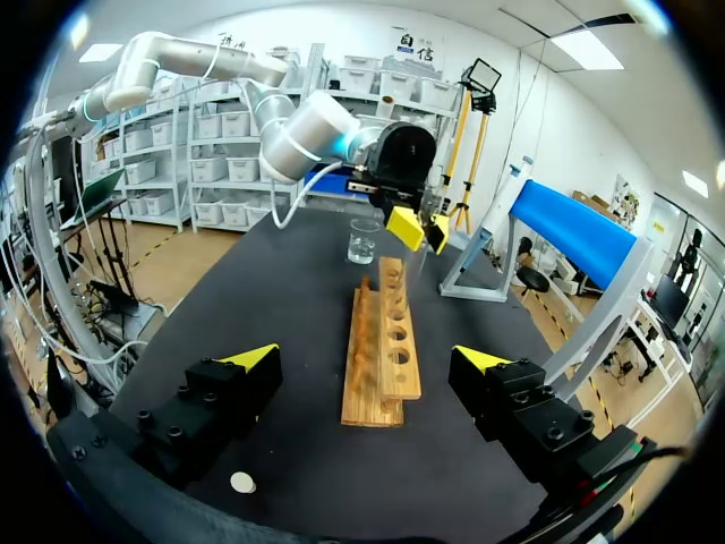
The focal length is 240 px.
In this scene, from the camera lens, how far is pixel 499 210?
33.4 centimetres

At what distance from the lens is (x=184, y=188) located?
1959 millimetres

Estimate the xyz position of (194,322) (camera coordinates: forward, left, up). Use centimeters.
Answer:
(29.6, 27.1, -8.9)

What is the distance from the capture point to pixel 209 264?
5.336 ft

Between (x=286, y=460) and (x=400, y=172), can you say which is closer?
(x=286, y=460)

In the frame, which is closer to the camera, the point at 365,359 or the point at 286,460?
the point at 286,460

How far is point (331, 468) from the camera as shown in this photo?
172 mm

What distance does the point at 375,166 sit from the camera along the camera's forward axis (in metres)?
0.270

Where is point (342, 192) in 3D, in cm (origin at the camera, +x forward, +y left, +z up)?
(184.9, 19.7, 59.2)

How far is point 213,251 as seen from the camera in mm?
1803

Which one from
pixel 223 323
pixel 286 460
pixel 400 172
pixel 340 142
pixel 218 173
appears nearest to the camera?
pixel 286 460

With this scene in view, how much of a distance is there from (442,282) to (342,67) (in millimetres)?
1901

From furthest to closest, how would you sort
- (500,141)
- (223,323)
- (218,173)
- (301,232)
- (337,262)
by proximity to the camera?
(500,141) → (218,173) → (301,232) → (337,262) → (223,323)

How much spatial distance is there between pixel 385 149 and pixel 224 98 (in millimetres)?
2159

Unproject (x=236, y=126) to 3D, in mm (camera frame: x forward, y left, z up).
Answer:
(1563, 1121, 1193)

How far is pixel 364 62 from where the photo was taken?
54.79 inches

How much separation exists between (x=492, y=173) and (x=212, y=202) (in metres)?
2.943

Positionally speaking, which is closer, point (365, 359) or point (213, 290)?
point (365, 359)

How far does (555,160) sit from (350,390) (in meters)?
3.270

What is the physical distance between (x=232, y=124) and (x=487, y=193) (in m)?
2.629

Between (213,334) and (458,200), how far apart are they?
8.163 feet

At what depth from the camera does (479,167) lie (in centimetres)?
217.9

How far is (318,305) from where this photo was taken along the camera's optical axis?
1.280ft
